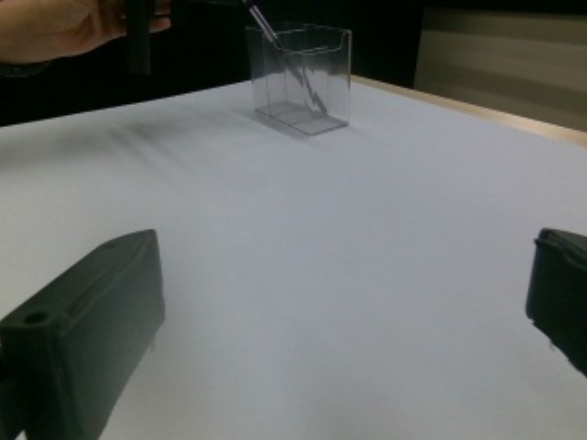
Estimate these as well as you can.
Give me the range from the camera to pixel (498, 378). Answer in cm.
Depth: 17.5 centimetres.

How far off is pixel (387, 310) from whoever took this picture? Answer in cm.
About 21.5 centimetres.

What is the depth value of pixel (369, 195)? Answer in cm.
The depth is 32.0 centimetres.

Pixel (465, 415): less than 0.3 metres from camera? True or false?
True

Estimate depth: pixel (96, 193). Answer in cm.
Approximately 35.8 centimetres.

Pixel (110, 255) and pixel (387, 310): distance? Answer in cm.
Straight line: 16.7 centimetres.

